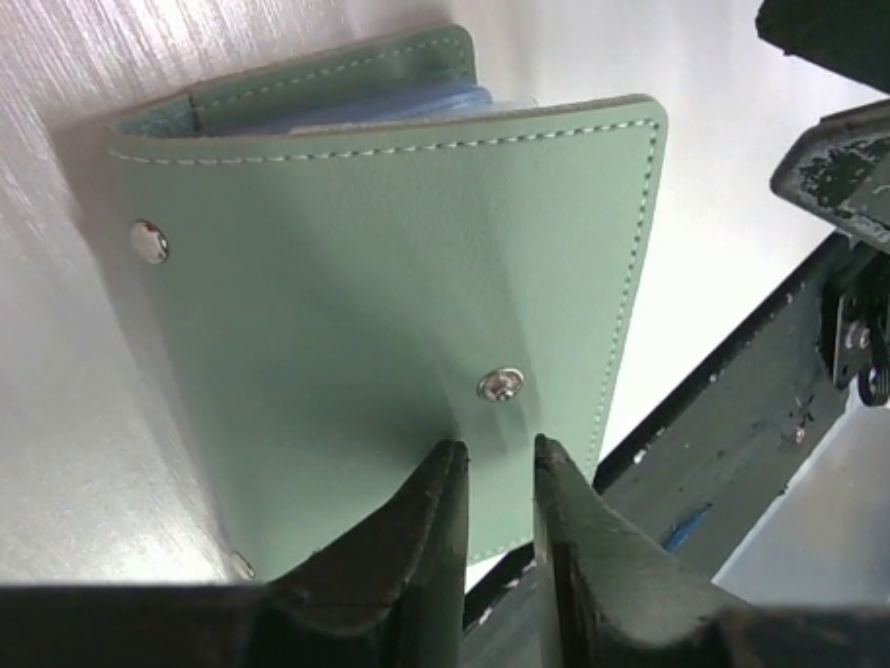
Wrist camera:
### Could you work out how far sideways the hand has to go to line up with the card holder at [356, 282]? Use a full sentence.
The lateral move that lines the hand up with the card holder is 2.2 centimeters to the left.

